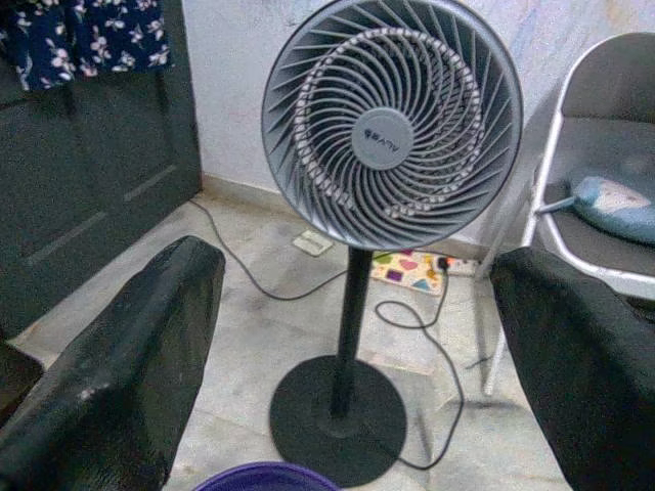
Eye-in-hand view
depth of the fan at pixel (392, 124) ... 39.6 centimetres
farther from lens, pixel (456, 463) or pixel (330, 98) ... pixel (456, 463)
distance pixel (592, 123) to the fan at pixel (392, 124) ... 71.9 centimetres
more distant of pixel (393, 130) / pixel (592, 123) ... pixel (592, 123)
pixel (483, 23) depth value ... 36.0 centimetres
est. distance pixel (483, 23) to pixel (456, 463) ... 76.5 centimetres
pixel (374, 385) observed depth ... 89.7 centimetres
pixel (50, 88) depth from viewpoint ... 88.9 centimetres
